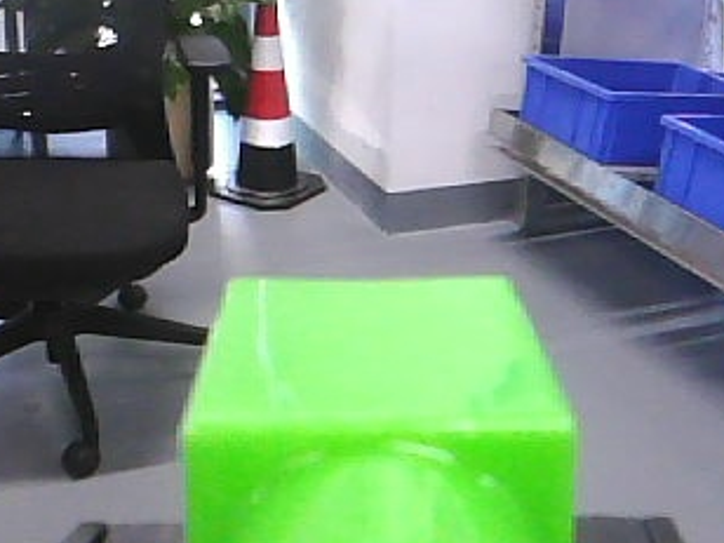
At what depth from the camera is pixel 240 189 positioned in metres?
2.995

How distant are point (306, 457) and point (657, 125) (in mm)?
2382

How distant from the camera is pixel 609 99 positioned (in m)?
2.318

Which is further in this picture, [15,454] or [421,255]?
[421,255]

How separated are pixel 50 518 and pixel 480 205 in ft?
4.733

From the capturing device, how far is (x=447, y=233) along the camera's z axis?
287.1cm

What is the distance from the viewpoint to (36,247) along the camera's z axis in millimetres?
1794

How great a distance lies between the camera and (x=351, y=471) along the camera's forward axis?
8.7cm

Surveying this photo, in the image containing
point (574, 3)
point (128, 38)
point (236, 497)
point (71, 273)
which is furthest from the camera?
point (574, 3)

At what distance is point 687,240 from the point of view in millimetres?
2123

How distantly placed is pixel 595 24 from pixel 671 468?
121.0cm

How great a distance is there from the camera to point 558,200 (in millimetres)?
2947

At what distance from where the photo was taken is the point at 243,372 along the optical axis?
0.313 ft

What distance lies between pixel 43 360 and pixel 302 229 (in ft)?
2.697

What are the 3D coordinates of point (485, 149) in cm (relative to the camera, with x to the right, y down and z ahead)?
(30.0, -29.9, 283.1)

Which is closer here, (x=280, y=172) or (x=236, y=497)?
(x=236, y=497)

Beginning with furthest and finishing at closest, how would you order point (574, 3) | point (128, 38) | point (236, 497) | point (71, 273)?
point (574, 3)
point (128, 38)
point (71, 273)
point (236, 497)

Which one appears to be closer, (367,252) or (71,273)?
(71,273)

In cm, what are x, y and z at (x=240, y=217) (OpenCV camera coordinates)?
(-30.7, -13.7, 291.8)

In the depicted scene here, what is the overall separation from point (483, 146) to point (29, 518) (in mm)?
1472

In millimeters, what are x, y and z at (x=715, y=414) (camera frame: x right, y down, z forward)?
(657, 267, 2169)

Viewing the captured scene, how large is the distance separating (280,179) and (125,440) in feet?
3.702

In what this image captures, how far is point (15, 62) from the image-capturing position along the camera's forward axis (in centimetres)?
212.8
